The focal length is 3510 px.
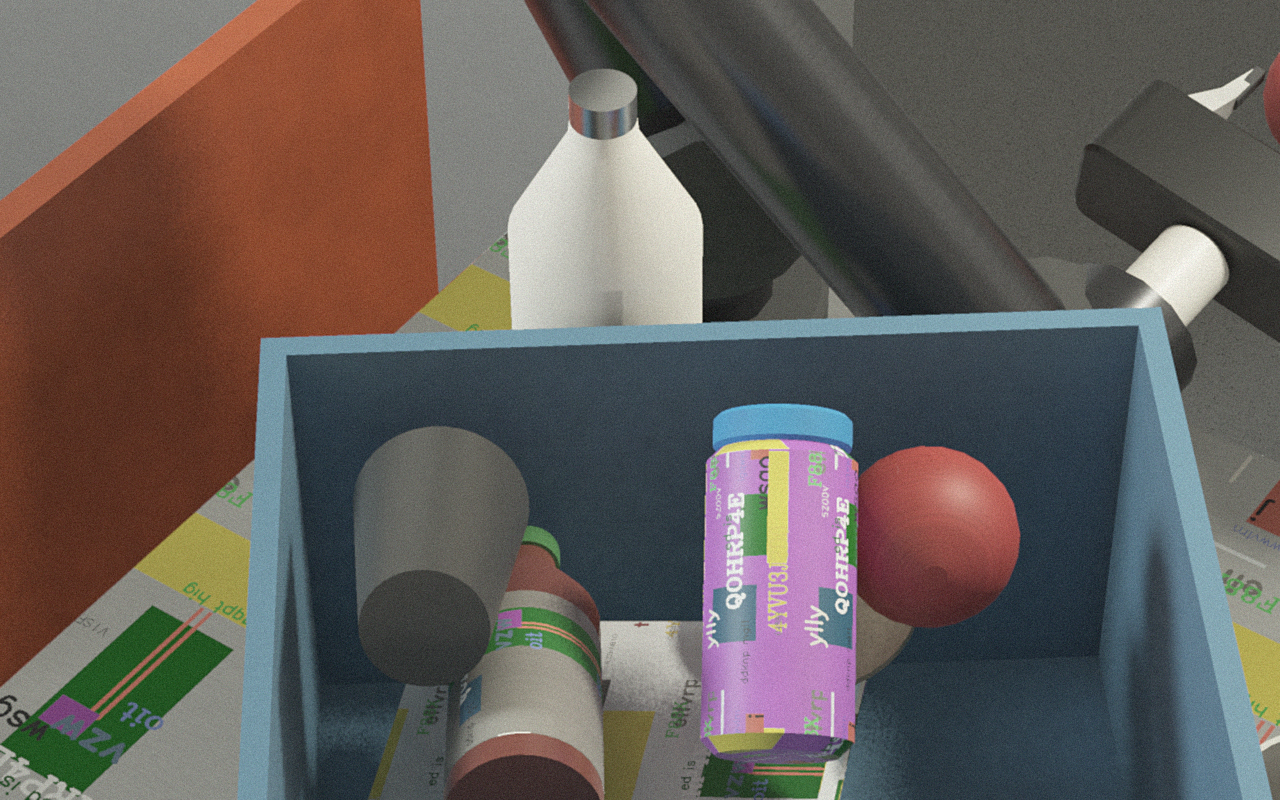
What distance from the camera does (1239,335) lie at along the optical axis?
10.550 ft

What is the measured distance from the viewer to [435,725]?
1572mm

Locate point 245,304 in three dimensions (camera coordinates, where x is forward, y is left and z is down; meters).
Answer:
(1.989, 0.224, -0.054)

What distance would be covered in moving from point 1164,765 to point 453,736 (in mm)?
315

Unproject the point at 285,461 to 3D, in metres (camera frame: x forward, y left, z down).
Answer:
(1.517, 0.153, 0.027)

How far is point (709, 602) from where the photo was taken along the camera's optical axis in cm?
145.5

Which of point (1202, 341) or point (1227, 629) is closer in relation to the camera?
point (1227, 629)

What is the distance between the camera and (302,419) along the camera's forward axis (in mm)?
1571

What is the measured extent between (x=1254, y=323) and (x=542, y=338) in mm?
441

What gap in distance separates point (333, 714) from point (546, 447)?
0.19 m

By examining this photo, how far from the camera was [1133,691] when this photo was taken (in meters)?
1.60

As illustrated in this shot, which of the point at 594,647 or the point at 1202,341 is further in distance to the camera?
the point at 1202,341

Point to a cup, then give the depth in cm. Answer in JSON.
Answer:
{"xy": [434, 551], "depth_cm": 142.3}

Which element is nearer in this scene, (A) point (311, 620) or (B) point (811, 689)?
(B) point (811, 689)

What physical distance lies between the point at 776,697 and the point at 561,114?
1.40m

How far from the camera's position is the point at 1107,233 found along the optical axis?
10.895 feet

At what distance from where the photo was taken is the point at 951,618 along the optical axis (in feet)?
4.88

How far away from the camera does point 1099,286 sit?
5.703 feet
